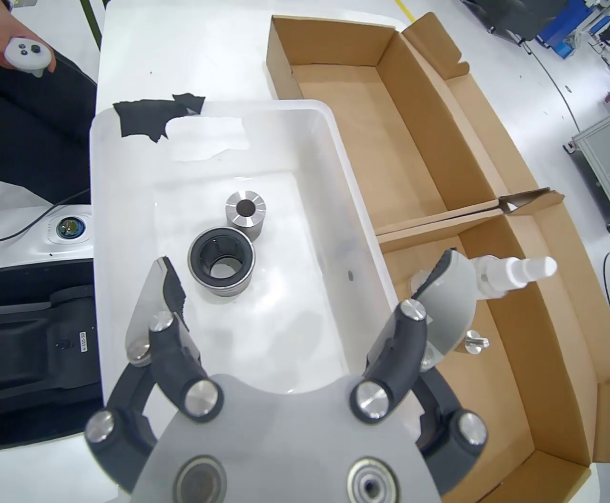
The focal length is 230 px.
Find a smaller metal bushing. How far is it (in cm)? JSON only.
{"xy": [244, 208], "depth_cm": 21.5}
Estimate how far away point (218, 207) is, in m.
0.260
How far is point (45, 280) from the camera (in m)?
0.442
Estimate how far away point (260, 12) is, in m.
0.388
